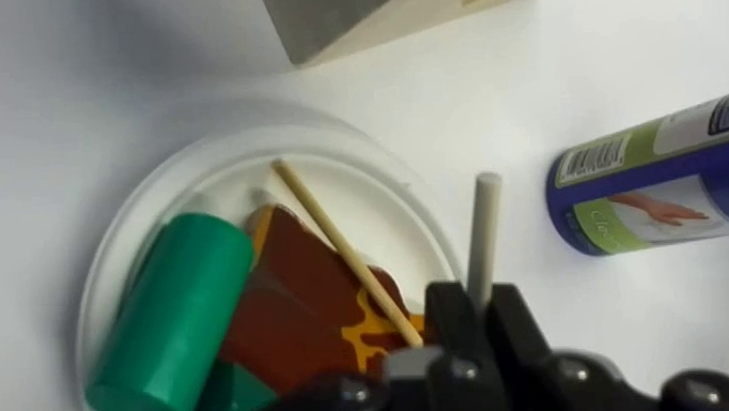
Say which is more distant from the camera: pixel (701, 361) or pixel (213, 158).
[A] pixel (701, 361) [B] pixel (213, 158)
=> [A]
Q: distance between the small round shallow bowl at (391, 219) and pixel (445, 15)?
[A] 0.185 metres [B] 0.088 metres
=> [B]
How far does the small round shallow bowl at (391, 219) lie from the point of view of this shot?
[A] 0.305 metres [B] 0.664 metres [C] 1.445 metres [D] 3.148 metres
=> [A]
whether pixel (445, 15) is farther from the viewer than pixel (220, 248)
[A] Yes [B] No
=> [A]
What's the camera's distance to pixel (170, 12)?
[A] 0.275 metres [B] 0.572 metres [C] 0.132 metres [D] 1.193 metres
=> [A]
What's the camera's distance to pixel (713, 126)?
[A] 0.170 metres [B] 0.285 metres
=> [B]
